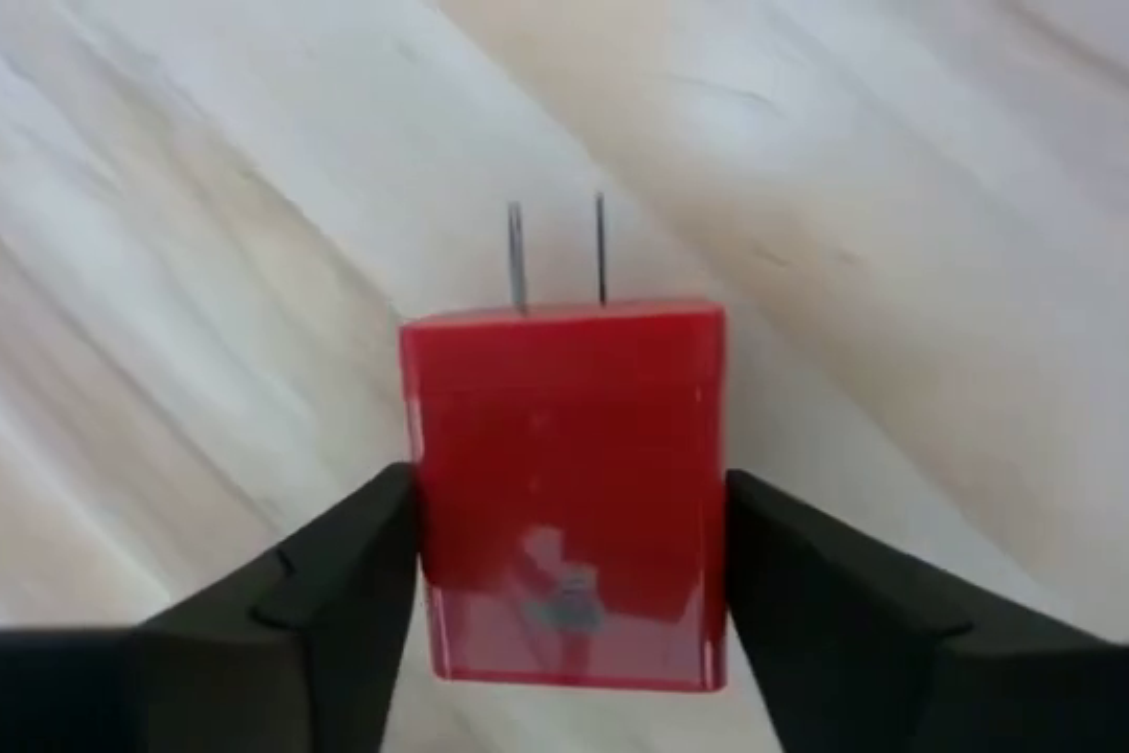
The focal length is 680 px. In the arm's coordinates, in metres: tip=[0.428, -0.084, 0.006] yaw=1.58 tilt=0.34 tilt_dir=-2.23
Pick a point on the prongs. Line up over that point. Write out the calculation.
Prongs: pixel (517, 258)
Where the gripper would land: (569, 493)
Gap right in the image ≈ -0.012 m
Gap up in the image ≈ 0.038 m
Image right, in the arm's axes = (cos(yaw), sin(yaw)) = (cos(1.58), sin(1.58)) = (-0.009, 1.000)
Image up, in the arm's axes = (-sin(yaw), cos(yaw)) = (-1.000, -0.009)
Move = gap right * image right + gap up * image up = -0.012 * (-0.009, 1.000) + 0.038 * (-1.000, -0.009) = (-0.038, -0.012) m
Goal = tip + move = (0.428, -0.084) + (-0.038, -0.012) = (0.390, -0.096) m
Distance to move = sqrt((-0.038)^2 + (-0.012)^2) = 0.040 m
Already lined up (within 0.02 m)? 0.040 >= 0.02, so no
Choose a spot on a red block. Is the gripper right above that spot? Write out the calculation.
Red block: pixel (565, 492)
Where the gripper would land: (569, 493)
Gap right in the image ≈ 0.003 m
Gap up in the image ≈ 0.005 m
Image right, in the arm's axes = (cos(yaw), sin(yaw)) = (cos(1.58), sin(1.58)) = (-0.009, 1.000)
Image up, in the arm's axes = (-sin(yaw), cos(yaw)) = (-1.000, -0.009)
Move = gap right * image right + gap up * image up = 0.003 * (-0.009, 1.000) + 0.005 * (-1.000, -0.009) = (-0.005, 0.003) m
Goal = tip + move = (0.428, -0.084) + (-0.005, 0.003) = (0.423, -0.081) m
Distance to move = sqrt((-0.005)^2 + 0.003^2) = 0.006 m
Lined up (within 0.02 m)? 0.006 < 0.02, so yes
